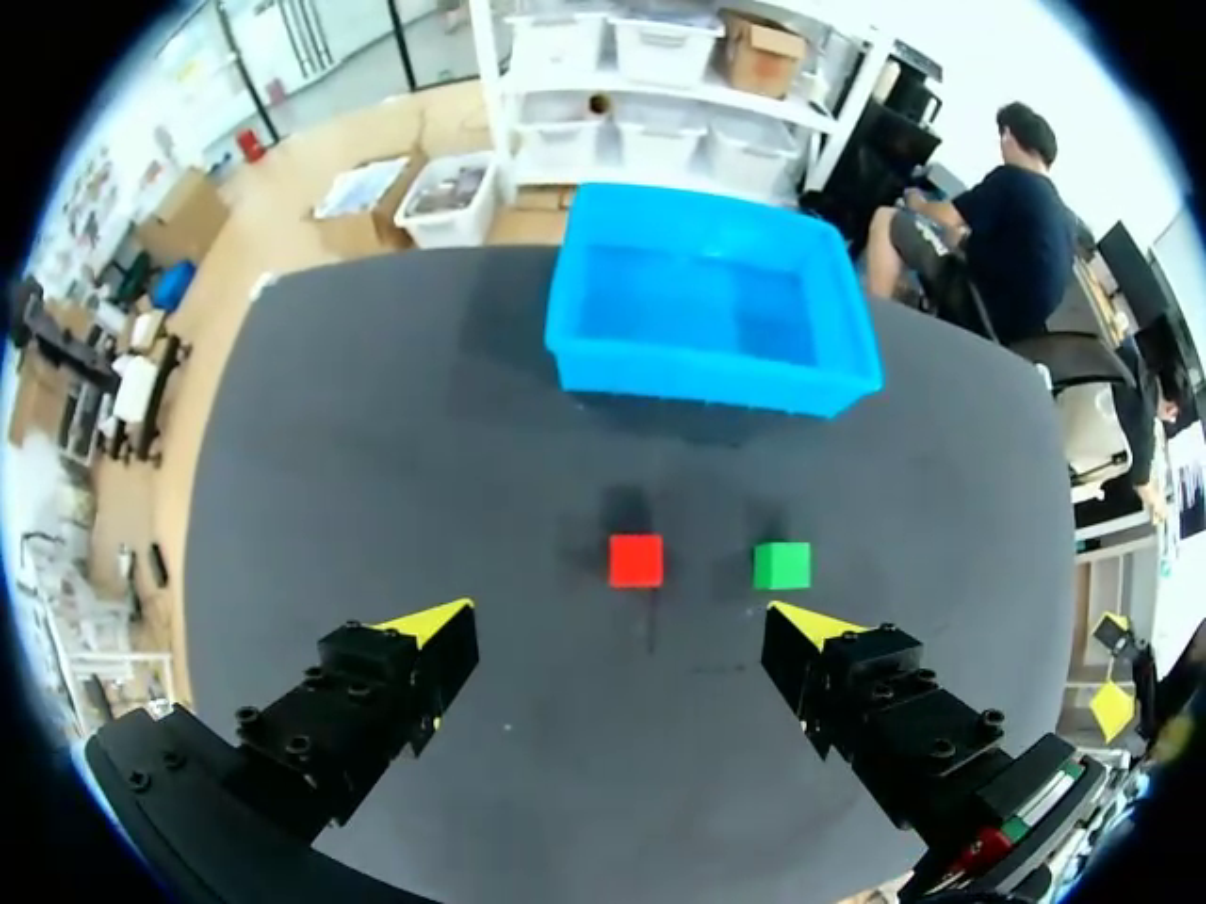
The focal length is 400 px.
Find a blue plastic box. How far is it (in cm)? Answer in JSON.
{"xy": [698, 387], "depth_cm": 26.7}
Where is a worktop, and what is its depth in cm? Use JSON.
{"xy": [379, 473], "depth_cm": 25.8}
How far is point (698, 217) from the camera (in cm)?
28.6
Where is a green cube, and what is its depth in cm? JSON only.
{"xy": [782, 562], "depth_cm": 23.6}
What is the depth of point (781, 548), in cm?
23.8
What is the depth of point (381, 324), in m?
0.291
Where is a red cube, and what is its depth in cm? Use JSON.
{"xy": [635, 558], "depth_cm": 23.1}
